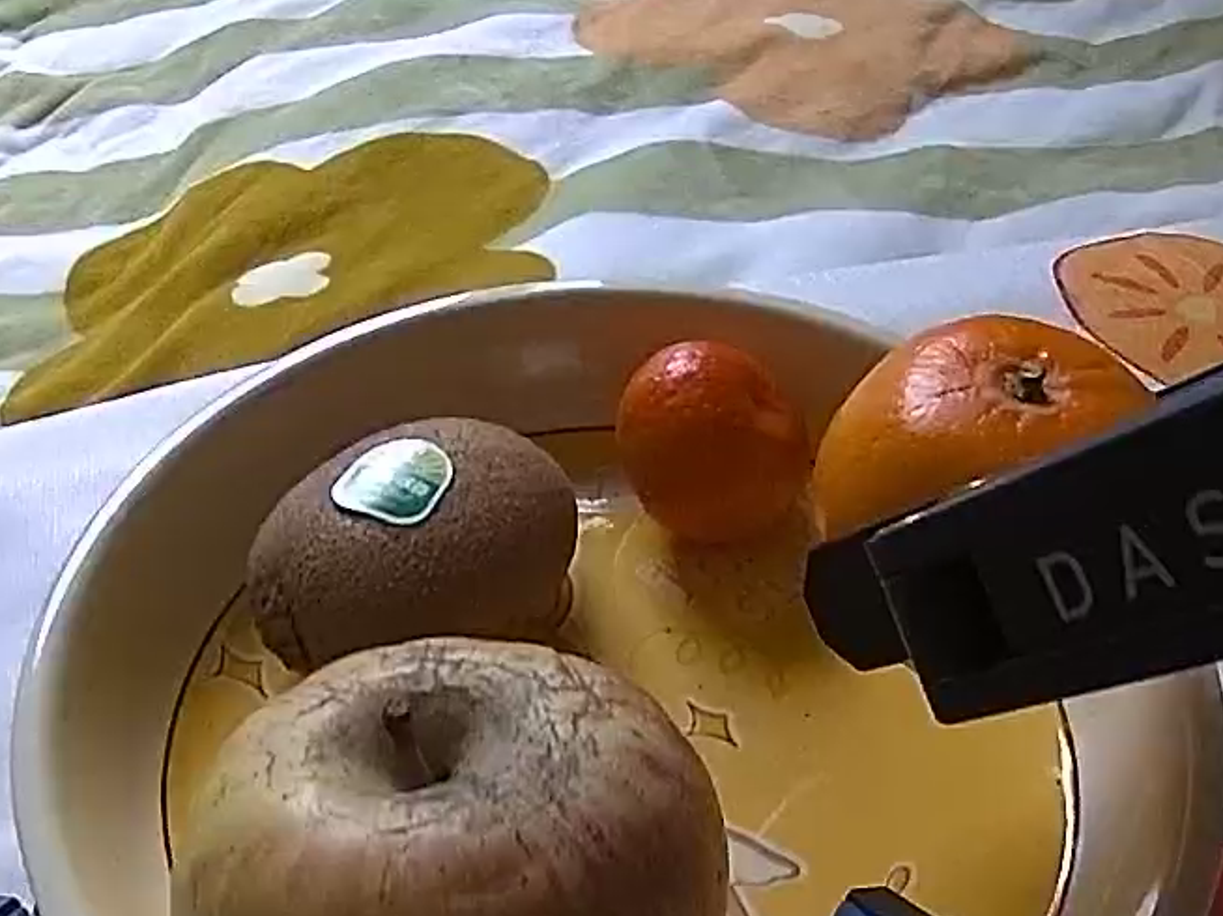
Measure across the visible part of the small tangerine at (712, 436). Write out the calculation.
Physical span ≈ 3.9 cm
Edge pixels: (712, 341), (712, 548)
Span in pixels = 548 - 341 = 207 px
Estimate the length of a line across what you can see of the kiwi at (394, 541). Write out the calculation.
Physical span ≈ 5.8 cm
Edge pixels: (245, 560), (579, 519)
Span in pixels = sqrt((579 - 245)^2 + (560 - 519)^2) = 337 px
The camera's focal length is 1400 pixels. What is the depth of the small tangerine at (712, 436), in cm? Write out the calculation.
Depth = focal length * physical span / span in pixels = 1400 * 3.9 / 207 = 26.4 cm
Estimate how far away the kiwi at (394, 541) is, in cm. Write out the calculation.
Depth = focal length * physical span / span in pixels = 1400 * 5.8 / 337 = 24.1 cm
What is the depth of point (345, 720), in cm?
17.6
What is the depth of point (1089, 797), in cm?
21.4
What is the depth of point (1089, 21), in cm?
82.1
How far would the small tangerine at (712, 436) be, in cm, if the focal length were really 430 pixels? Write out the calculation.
Depth = focal length * physical span / span in pixels = 430 * 3.9 / 207 = 8.1 cm
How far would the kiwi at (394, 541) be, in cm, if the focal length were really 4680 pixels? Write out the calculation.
Depth = focal length * physical span / span in pixels = 4680 * 5.8 / 337 = 80.5 cm
